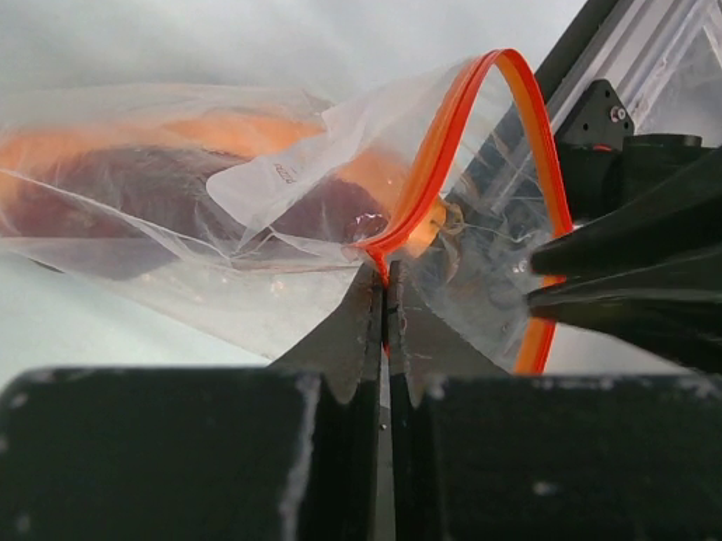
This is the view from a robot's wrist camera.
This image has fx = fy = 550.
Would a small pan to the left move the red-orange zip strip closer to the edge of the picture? yes
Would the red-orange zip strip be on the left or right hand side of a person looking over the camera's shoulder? right
